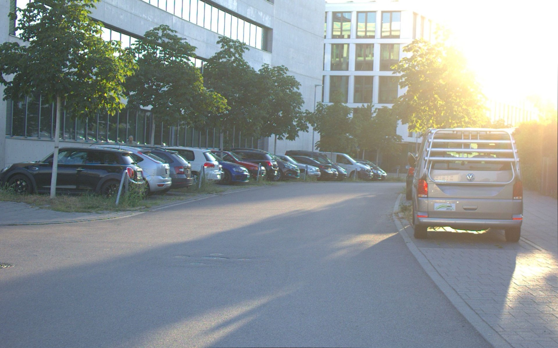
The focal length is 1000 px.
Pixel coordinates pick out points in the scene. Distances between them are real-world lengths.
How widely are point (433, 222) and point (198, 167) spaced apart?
50.0 ft

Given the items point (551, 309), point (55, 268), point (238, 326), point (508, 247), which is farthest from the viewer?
point (508, 247)

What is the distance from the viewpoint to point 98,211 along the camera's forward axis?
22.6 meters

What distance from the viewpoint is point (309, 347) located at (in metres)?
7.99

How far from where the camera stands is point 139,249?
596 inches

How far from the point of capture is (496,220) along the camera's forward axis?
16.7 meters

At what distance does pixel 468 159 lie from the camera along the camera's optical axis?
54.6 feet

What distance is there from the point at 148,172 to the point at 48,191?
2674mm

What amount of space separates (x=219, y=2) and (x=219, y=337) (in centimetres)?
5279

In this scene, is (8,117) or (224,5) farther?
(224,5)

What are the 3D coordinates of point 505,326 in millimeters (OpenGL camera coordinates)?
(2071, -1408, -9025)

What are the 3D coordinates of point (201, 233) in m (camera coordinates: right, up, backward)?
(-1.39, -1.16, -18.36)

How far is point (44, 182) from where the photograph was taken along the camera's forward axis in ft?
85.0

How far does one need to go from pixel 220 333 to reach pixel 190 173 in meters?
22.4

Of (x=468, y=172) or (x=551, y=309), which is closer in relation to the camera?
(x=551, y=309)

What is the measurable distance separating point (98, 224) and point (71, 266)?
7.14 m

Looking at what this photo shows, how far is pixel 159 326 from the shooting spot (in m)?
8.79

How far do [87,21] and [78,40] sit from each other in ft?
2.97

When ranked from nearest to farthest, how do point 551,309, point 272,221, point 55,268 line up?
point 551,309, point 55,268, point 272,221

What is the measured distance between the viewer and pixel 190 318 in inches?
364

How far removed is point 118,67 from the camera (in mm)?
23475

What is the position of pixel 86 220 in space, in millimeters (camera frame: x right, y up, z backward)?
(-4001, -1049, -20928)

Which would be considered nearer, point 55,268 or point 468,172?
point 55,268
